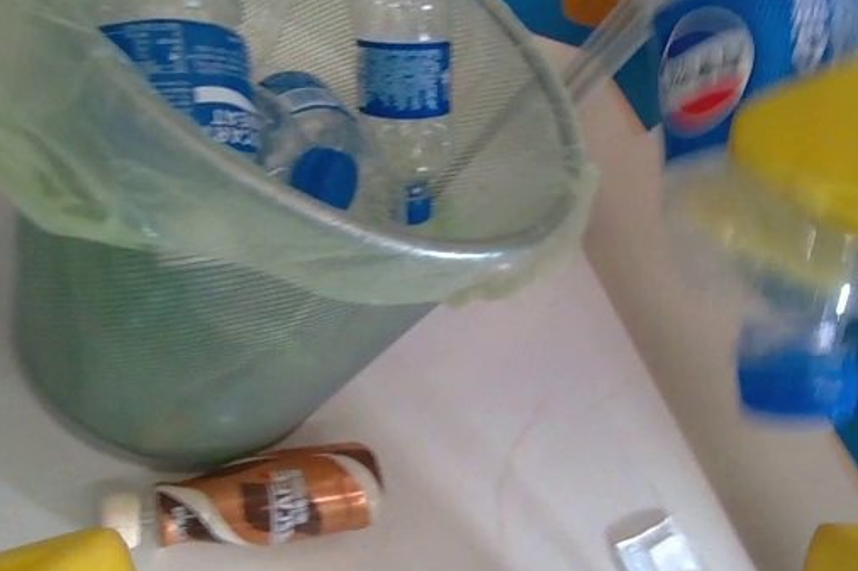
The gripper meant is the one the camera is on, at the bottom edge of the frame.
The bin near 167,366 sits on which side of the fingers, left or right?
left
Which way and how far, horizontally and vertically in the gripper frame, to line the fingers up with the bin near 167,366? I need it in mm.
left 141 millimeters; down 89 millimeters
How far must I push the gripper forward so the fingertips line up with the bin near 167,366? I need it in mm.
206 millimeters
